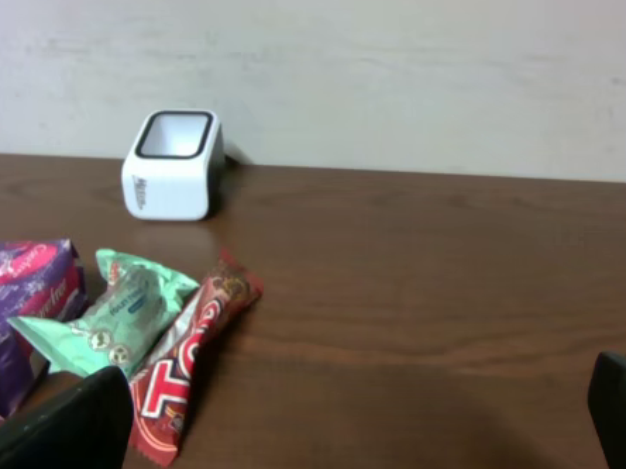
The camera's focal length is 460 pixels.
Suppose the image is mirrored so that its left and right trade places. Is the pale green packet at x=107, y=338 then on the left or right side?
right

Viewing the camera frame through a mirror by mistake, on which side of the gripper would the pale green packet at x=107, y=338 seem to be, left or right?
right

